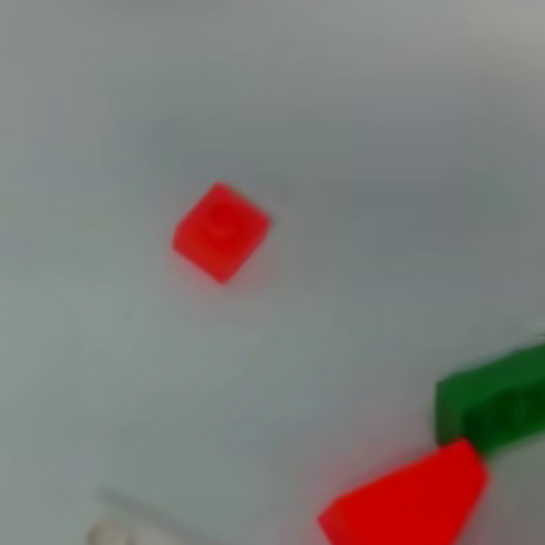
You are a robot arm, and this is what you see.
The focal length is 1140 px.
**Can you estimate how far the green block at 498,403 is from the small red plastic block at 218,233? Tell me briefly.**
Close to 71 millimeters.

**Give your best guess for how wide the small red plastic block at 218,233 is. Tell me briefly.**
Something like 16 millimeters.

